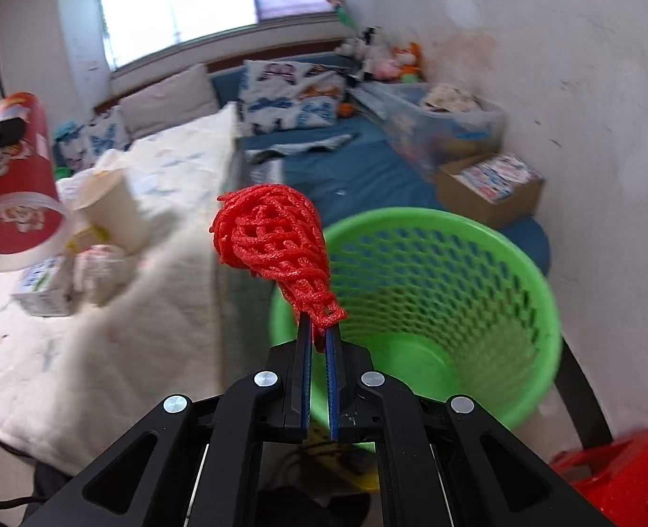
(1) Guess how far pixel <457, 273> is from the lens. Report lengths in cm.
Solution: 34.5 cm
(2) From where this photo was taken, how far away is the crumpled white wad at <100, 268> in cm?
Solution: 21.3 cm
(3) I want to know how far the cream paper cup at <113, 207> is from the camera. Report lengths in cm.
Solution: 23.5 cm
(4) Looking from the camera, how much further away is pixel <194, 23> than pixel <88, 165> in cm?
Solution: 30.9 cm
(5) What's the distance to the cream quilted cover at <172, 207> from the camera position in cm?
Solution: 33.5 cm
(6) pixel <413, 174> or pixel <161, 216> nearer to camera
Solution: pixel <161, 216>
(7) How far back from the lens is pixel <456, 335> in cm?
Solution: 39.4 cm
(8) Find the distance between pixel <468, 301> and the camera. Report lengths in cm.
Solution: 34.9 cm
